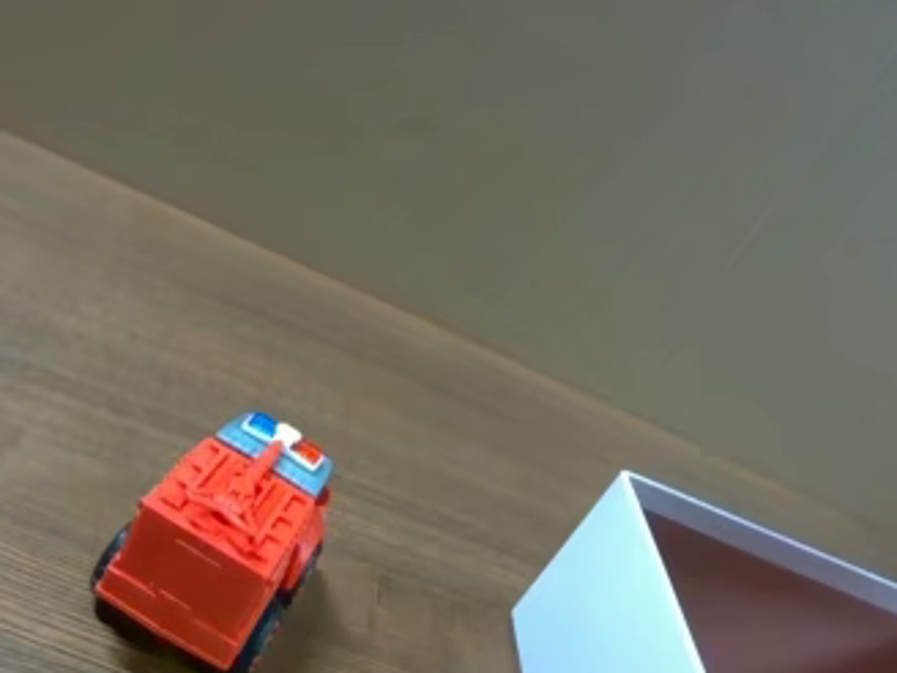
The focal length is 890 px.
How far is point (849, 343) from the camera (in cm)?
62.6
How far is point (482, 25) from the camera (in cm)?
52.9
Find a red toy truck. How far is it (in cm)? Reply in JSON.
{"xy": [206, 562], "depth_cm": 27.0}
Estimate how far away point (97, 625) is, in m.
0.306
